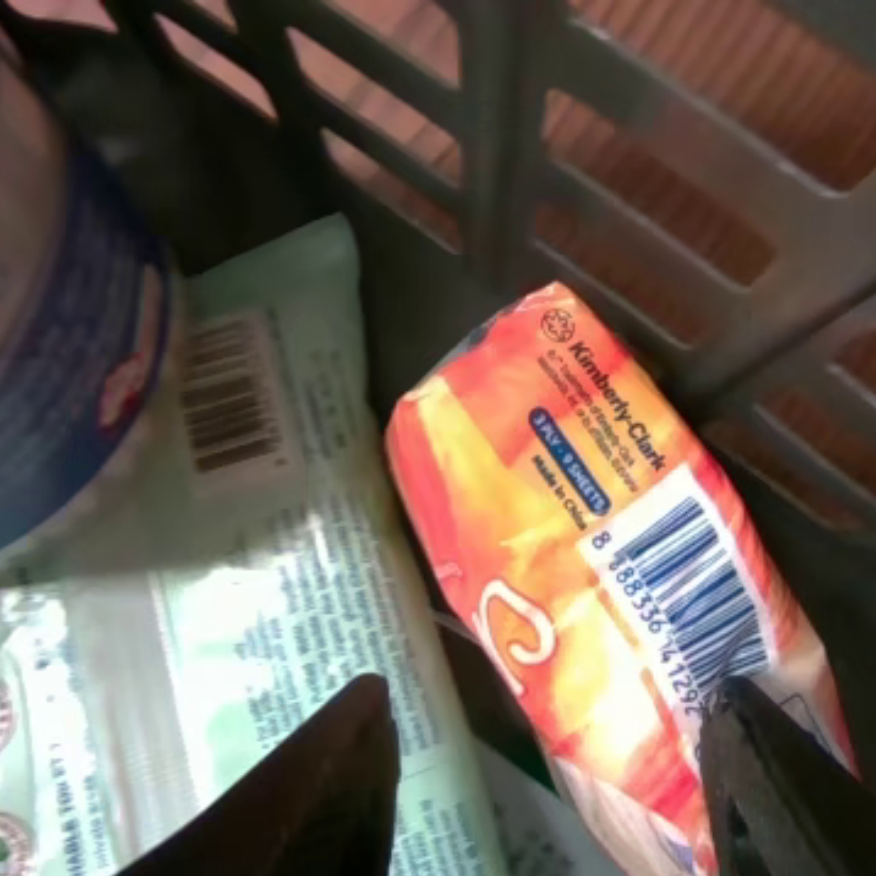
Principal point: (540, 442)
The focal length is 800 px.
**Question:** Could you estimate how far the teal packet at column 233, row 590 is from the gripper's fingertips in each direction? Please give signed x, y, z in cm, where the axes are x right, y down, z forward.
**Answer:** (-4.5, -1.1, 2.2)

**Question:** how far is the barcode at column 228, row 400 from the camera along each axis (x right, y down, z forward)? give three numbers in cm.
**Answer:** (-4.9, -0.6, 12.4)

